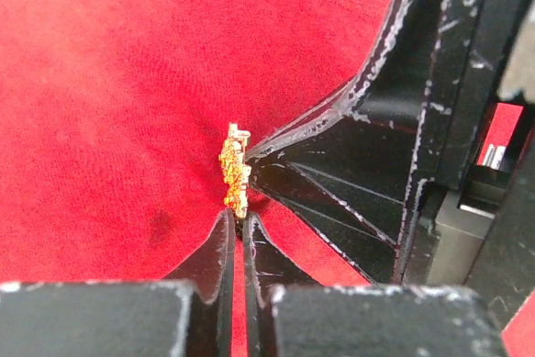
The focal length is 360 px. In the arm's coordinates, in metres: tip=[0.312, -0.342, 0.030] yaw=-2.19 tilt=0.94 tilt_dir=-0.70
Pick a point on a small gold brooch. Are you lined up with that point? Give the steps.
Small gold brooch: at (236, 172)
Where the gripper would land if lowered vertically: (236, 219)
Gap right in the image ≈ -0.001 m
Gap up in the image ≈ 0.020 m
Image right, in the arm's axes = (cos(yaw), sin(yaw)) = (cos(-2.19), sin(-2.19)) = (-0.580, -0.814)
Image up, in the arm's axes = (-sin(yaw), cos(yaw)) = (0.814, -0.580)
Move = gap right × image right + gap up × image up = -0.001 × (-0.580, -0.814) + 0.020 × (0.814, -0.580) = (0.017, -0.011) m
Target = tip + move = (0.312, -0.342) + (0.017, -0.011) = (0.329, -0.353) m
Length of the move = √(0.017² + (-0.011)²) = 0.02025 m
Lined up (within 0.02 m)? 0.02025 ≥ 0.02, so no
